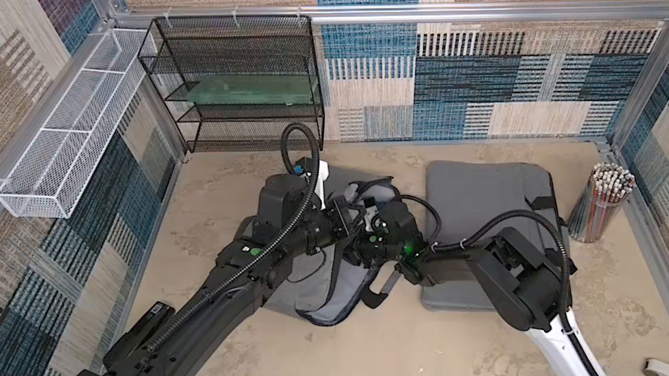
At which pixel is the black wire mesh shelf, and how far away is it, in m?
(224, 78), 1.033 m
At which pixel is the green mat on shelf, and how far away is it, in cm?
(210, 89), 100.4 cm
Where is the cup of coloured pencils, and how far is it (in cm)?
(609, 185), 89.9 cm
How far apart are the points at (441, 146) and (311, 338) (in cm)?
63.0
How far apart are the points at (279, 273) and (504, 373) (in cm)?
50.5
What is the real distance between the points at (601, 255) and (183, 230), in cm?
96.0
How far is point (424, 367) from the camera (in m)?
0.862
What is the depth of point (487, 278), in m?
0.640
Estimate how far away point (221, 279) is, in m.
0.550
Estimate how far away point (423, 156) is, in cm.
121.3
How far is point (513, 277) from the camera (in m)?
0.644
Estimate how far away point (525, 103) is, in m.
1.193
